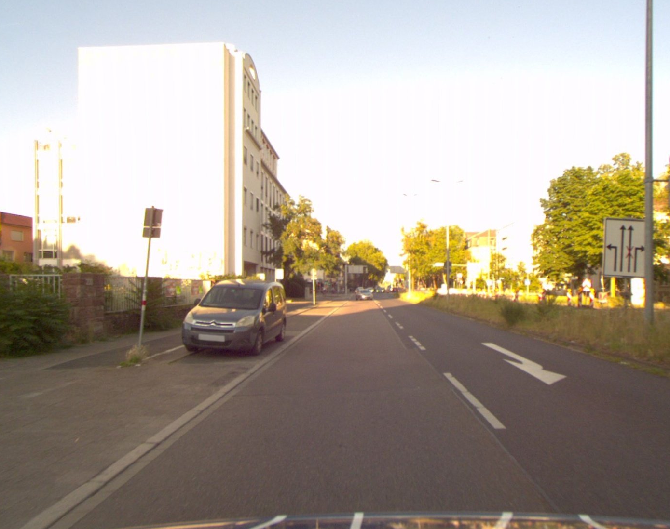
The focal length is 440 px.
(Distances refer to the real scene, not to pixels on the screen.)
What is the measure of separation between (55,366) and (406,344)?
8321 millimetres

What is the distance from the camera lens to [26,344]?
9225 millimetres

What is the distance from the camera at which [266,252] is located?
152ft

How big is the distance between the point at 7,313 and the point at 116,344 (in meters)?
3.48

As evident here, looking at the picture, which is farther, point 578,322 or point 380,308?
point 380,308

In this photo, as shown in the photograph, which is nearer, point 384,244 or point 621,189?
point 621,189

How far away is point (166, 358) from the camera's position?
10.2 meters

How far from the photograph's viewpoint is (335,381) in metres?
7.77

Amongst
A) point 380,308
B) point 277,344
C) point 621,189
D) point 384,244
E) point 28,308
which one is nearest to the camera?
point 28,308

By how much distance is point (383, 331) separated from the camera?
15946 millimetres

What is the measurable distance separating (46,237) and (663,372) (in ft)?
177

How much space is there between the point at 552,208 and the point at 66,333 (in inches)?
2326

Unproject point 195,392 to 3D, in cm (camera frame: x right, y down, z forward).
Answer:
(-225, 210, 717)

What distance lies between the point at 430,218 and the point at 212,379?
49496mm

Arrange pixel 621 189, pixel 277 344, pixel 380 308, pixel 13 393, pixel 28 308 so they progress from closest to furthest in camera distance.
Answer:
pixel 13 393 < pixel 28 308 < pixel 277 344 < pixel 380 308 < pixel 621 189

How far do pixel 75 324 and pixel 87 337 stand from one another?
1.43ft

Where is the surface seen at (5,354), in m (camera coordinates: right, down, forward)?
(-6.55, 1.83, 9.08)

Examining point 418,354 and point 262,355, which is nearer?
point 418,354

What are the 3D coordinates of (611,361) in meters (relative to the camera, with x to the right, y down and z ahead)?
(5.50, 1.92, 8.26)

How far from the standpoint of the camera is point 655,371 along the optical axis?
7.08 m

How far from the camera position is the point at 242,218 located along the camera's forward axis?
3890 centimetres

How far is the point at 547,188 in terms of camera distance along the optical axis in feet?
185

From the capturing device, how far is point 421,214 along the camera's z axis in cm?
5224
